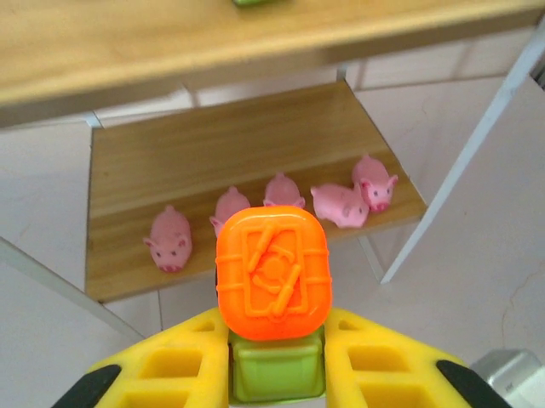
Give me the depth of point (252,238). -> 7.2 cm, roughly.
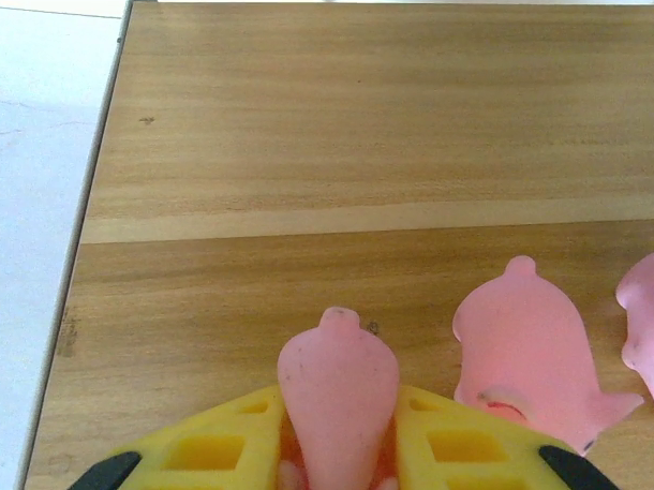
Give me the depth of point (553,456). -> 6.0 cm, roughly.
